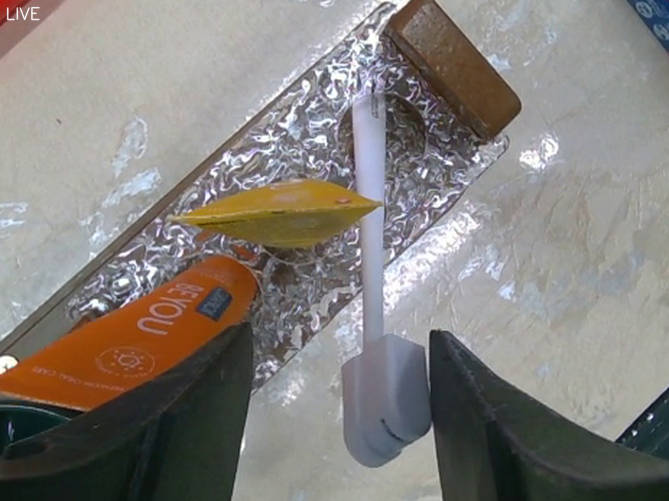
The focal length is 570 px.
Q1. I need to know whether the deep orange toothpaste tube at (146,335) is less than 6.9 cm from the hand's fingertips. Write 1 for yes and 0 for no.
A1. 1

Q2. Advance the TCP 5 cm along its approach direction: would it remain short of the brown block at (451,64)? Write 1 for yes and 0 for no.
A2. 1

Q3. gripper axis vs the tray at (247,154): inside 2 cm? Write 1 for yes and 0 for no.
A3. 0

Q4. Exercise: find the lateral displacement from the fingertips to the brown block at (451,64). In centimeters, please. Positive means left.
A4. -3.9

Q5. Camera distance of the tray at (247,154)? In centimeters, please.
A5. 21.3

